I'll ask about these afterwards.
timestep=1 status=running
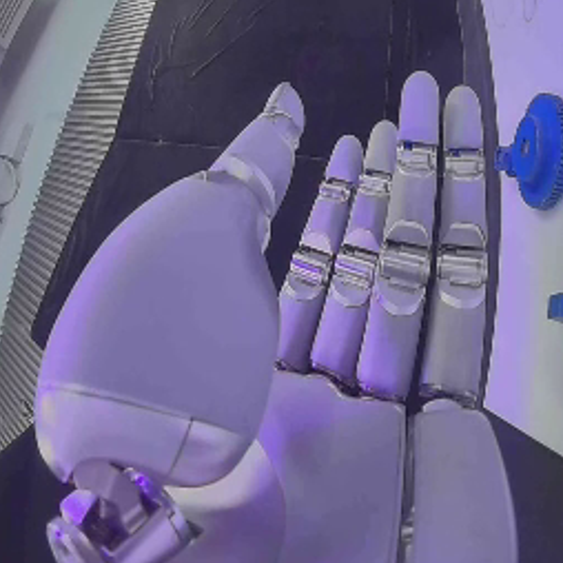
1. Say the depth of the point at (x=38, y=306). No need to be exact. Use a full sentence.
The distance between the camera and the point at (x=38, y=306) comes out to 104cm.
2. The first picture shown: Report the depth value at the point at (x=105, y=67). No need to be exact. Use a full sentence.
From where the picture was taken, the point at (x=105, y=67) is about 110cm away.
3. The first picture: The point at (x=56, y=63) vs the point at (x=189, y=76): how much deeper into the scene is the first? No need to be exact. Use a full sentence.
Measured from the camera, the point at (x=56, y=63) sits behind the point at (x=189, y=76) by 26cm.
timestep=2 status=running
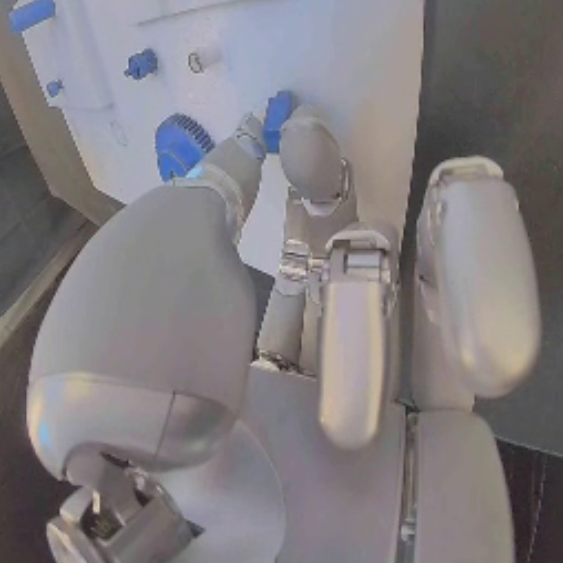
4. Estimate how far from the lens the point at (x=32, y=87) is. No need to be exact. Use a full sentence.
Along the camera's viewing axis, the point at (x=32, y=87) is 30cm out.
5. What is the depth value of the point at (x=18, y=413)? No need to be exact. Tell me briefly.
The depth of the point at (x=18, y=413) is 66cm.
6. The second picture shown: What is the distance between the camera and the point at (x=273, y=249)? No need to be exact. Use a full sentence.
Relative to the camera, the point at (x=273, y=249) sits at a depth of 21cm.
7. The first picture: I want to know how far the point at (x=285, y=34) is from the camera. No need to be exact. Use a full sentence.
In camera coordinates, the point at (x=285, y=34) has a depth of 81cm.
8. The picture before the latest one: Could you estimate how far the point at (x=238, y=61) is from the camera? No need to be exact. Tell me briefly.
The point at (x=238, y=61) appears at a camera distance of 85cm.
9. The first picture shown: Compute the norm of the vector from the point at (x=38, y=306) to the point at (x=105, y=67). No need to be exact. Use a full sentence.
The segment joining the point at (x=38, y=306) and the point at (x=105, y=67) has a length of 96cm.
